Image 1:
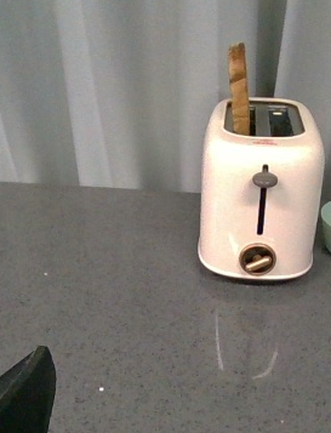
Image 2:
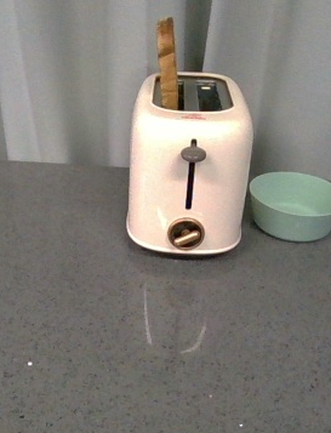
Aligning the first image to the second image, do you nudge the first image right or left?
left
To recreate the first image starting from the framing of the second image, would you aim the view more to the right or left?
left
